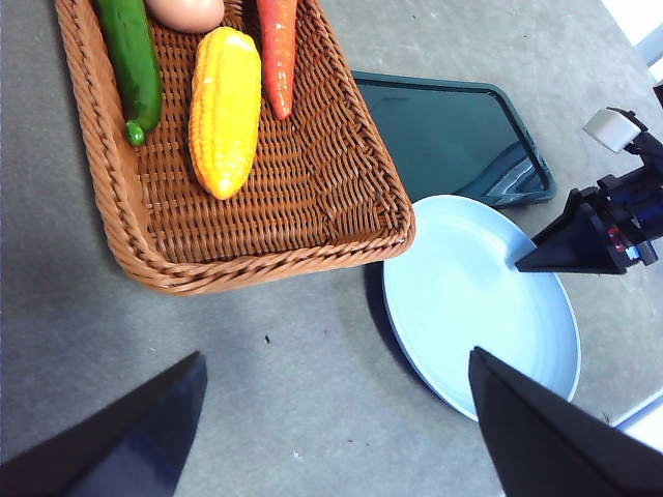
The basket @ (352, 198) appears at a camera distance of 353 millimetres.
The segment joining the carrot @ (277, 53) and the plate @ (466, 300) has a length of 259 millimetres.
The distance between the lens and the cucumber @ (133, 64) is 314 millimetres.
